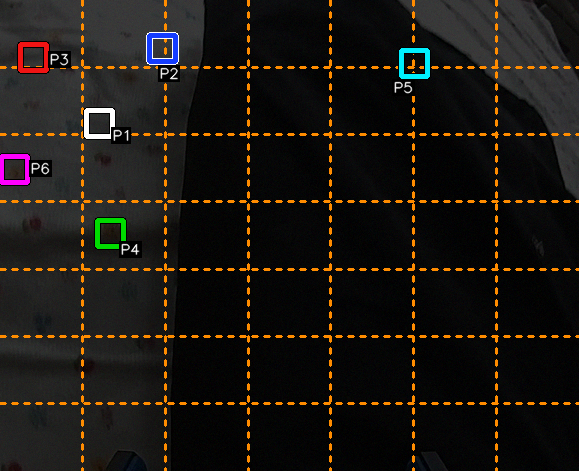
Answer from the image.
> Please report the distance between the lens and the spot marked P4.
Approximately 6.4 inches
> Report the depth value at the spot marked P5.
Approximately 7.6 inches
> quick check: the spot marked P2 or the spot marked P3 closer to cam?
The spot marked P3
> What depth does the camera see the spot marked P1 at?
Approximately 7.2 inches
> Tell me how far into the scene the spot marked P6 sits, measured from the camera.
Approximately 6.1 inches
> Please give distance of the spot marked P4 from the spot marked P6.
Approximately 1.8 inches
